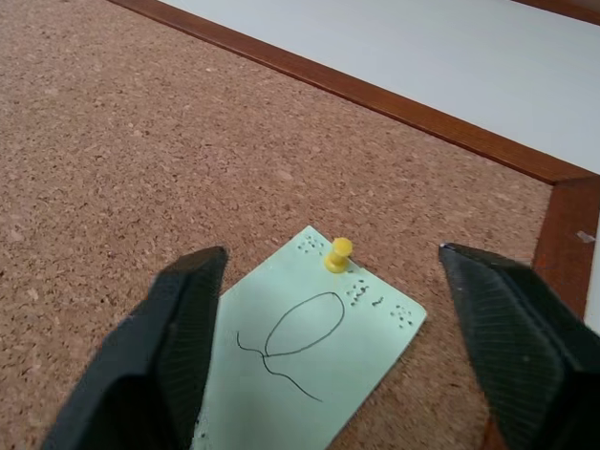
Input: Compute the depth of pixel column 587, row 74 in camera coordinates.
Output: around 9.5 inches
Input: Compute the norm of the vector from the green note seen at column 302, row 375 to pixel column 412, row 295.
Output: around 1.7 inches
Input: what depth is pixel column 413, row 371 at
Output: around 4.2 inches
Input: Pixel column 286, row 70 or the green note seen at column 302, row 375: which one is nearer the camera?
Output: the green note seen at column 302, row 375
Input: If I'm looking through this camera, how far away is pixel column 178, row 85?
Output: around 7.3 inches
